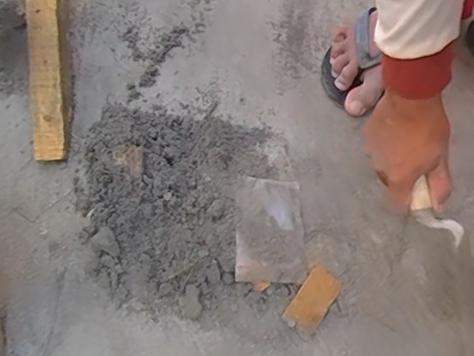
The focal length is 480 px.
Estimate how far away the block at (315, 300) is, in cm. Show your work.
Edges: (327, 270), (290, 326)
Real size ≈ 7.7 cm
Size in the image = √((327 - 290)² + (326 - 270)²) = 67 px
Distance from the camera = focal length · real size / size in the image = 480 · 7.7 / 67 = 55.2 cm
